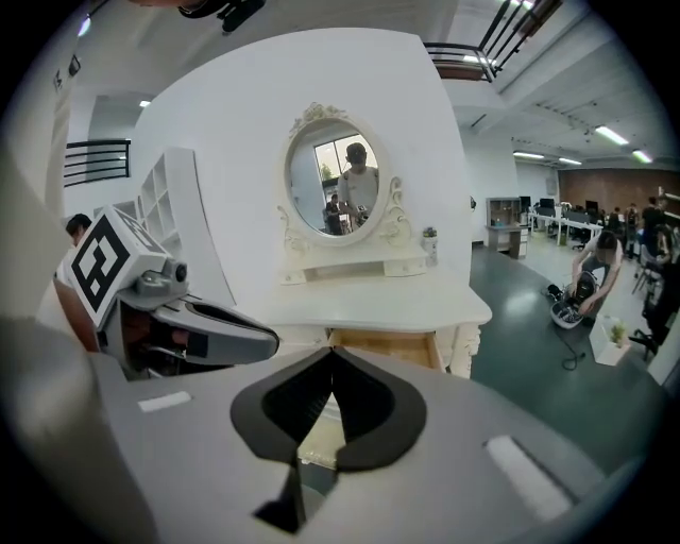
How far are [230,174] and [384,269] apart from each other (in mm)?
1104

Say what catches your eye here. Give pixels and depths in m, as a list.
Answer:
- drawer [388,345]: 0.483 m

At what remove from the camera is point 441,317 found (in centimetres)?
36.7

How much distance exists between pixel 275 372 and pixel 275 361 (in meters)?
0.013

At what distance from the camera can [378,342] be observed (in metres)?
0.506

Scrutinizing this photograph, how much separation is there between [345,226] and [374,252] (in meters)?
0.191

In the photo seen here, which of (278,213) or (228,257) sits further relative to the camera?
(228,257)

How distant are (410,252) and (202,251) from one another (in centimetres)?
138.8

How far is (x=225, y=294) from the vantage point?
1.193 meters

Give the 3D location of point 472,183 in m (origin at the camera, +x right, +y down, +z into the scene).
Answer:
(2.712, -1.741, 2.421)

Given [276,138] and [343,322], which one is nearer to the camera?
[343,322]

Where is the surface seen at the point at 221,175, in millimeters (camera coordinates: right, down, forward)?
(-782, -642, 862)

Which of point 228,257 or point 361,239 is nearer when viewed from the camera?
point 361,239

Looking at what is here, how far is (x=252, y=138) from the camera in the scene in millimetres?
714

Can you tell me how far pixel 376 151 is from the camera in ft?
1.916

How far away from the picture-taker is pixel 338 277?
778 millimetres

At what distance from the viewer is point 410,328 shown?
0.376 m

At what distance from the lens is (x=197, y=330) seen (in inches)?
3.35
